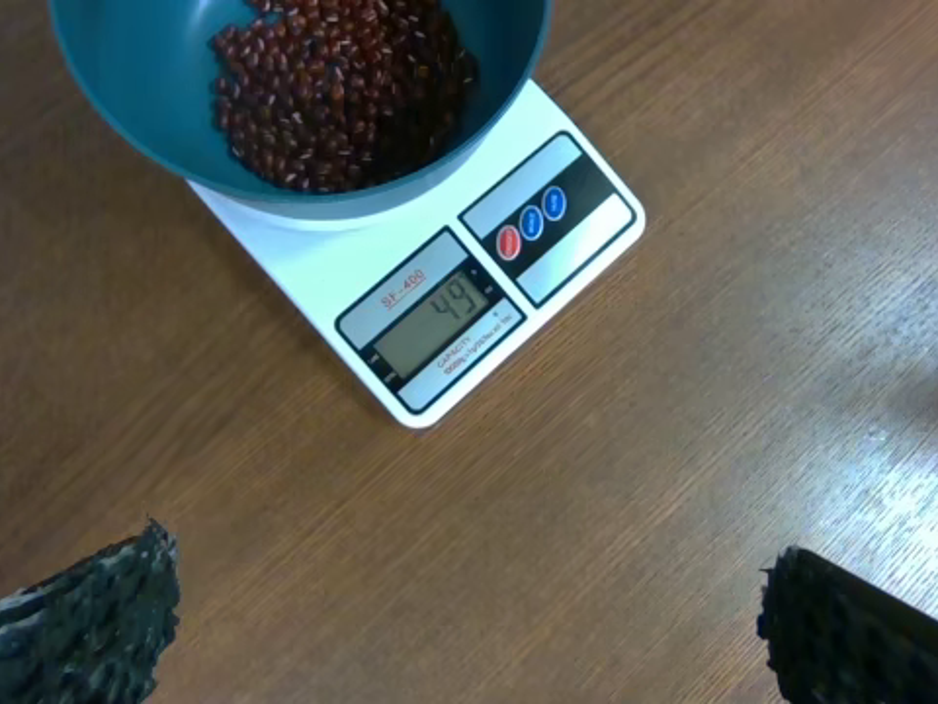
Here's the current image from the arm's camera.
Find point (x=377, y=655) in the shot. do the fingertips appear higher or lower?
higher
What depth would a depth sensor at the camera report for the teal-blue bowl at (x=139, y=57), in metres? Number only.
0.242
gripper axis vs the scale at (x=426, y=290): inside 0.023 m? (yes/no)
no
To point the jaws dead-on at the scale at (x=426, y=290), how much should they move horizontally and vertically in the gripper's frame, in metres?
left by 0.024; down by 0.028
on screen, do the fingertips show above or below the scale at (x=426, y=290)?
below
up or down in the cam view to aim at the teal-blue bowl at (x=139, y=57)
up
